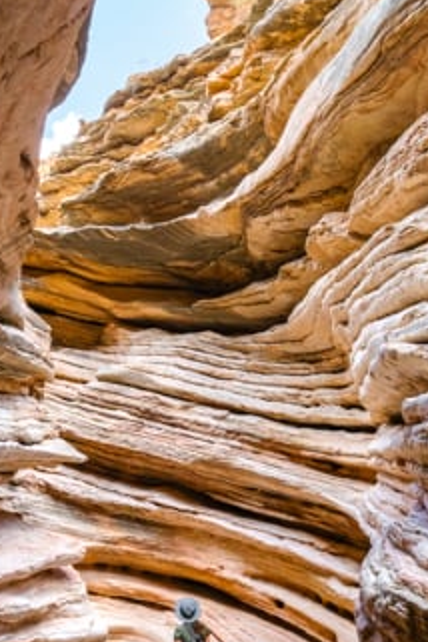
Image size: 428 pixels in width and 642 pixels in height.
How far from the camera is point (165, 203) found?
31.8 ft

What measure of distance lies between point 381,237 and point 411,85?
4.80 feet

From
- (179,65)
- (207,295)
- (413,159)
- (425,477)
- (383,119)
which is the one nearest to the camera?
(425,477)

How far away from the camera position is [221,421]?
809 cm

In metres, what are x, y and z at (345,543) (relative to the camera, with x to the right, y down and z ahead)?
(1.75, 3.02, 6.64)

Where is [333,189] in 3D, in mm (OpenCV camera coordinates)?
(1547, -1701, 6992)

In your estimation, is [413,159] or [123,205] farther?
[123,205]

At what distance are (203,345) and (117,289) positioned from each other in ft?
8.92

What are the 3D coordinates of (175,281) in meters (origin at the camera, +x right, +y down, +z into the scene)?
(-0.85, -0.78, 10.59)

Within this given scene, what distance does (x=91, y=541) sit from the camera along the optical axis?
26.7 feet

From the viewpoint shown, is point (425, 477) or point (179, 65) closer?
point (425, 477)

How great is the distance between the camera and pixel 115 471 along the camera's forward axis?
29.4 ft

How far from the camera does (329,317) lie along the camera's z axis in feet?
22.4

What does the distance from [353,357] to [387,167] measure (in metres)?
1.97

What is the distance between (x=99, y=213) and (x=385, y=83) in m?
6.31

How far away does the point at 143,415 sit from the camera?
28.5 feet

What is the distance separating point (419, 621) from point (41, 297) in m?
10.5

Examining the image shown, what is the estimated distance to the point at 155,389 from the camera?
8.82m

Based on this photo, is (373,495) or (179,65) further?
(179,65)

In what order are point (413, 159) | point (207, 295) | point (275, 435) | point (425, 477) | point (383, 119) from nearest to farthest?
point (425, 477)
point (413, 159)
point (383, 119)
point (275, 435)
point (207, 295)

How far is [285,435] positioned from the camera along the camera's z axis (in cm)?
734

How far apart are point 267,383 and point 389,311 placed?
3582 mm

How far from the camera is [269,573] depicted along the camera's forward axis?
23.8ft
